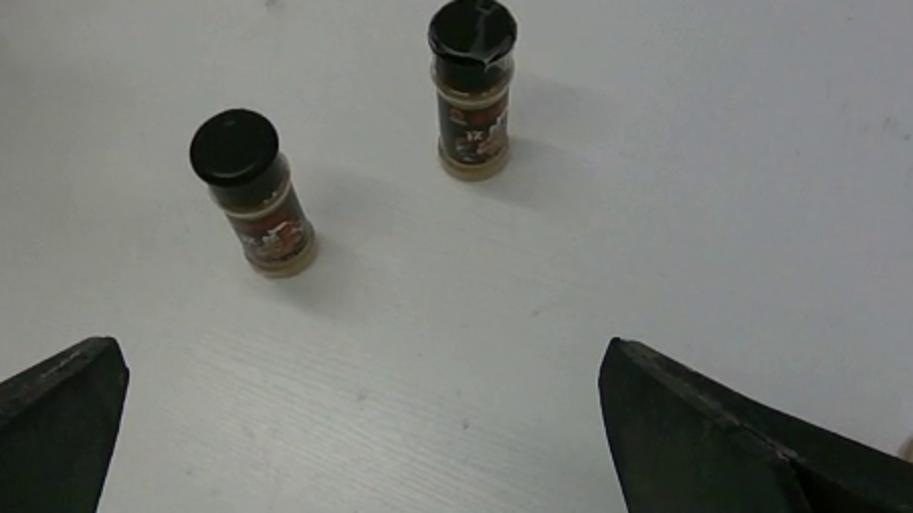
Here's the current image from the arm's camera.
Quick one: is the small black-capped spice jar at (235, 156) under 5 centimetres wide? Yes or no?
yes
